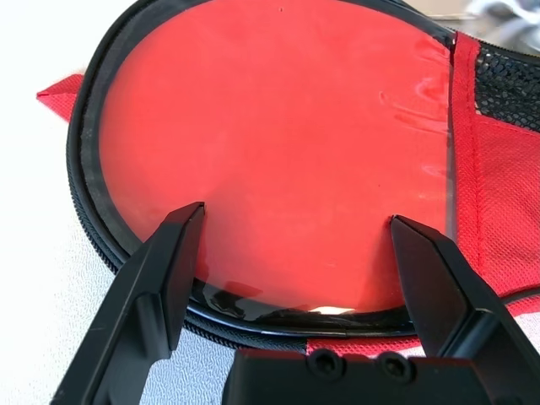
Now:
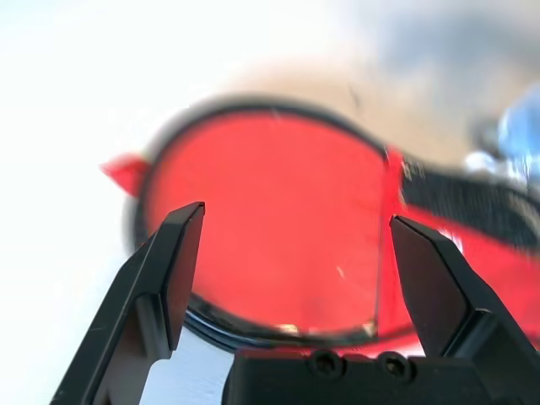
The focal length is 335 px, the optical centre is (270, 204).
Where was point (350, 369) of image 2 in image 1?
on the gripper
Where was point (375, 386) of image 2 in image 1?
on the gripper
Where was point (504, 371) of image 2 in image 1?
on the gripper
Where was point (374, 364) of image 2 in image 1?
on the gripper
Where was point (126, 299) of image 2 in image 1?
on the gripper
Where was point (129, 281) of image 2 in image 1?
on the gripper
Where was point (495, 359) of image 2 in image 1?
on the gripper
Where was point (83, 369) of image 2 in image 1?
on the gripper
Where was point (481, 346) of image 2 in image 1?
on the gripper
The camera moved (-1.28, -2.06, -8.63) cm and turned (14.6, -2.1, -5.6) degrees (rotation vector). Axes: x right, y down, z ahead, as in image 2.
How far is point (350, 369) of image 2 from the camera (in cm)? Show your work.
Same point in image 1: it moves with the camera, so can't triangulate
Depth by eye ≈ 5.9 cm
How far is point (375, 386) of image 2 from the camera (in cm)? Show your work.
Same point in image 1: it moves with the camera, so can't triangulate
Depth by eye ≈ 5.6 cm
